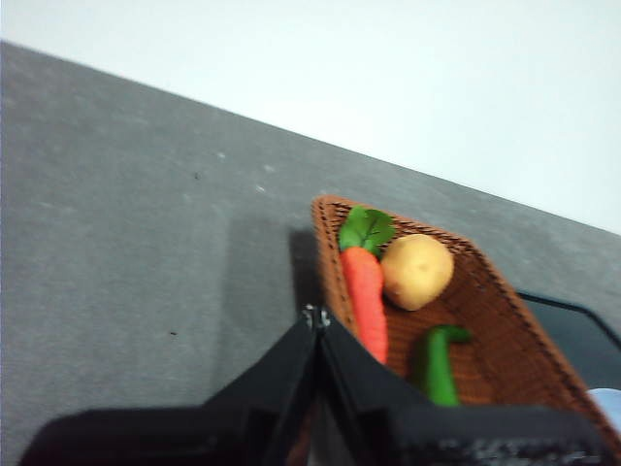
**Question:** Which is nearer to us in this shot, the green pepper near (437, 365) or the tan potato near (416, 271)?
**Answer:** The green pepper.

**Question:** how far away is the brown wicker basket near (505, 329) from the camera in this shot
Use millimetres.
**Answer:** Approx. 382 millimetres.

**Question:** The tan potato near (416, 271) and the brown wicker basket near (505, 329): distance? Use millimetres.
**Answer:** Approx. 94 millimetres.

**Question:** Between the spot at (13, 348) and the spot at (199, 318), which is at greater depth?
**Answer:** The spot at (199, 318).

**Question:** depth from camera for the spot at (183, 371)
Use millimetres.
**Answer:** Approx. 274 millimetres.

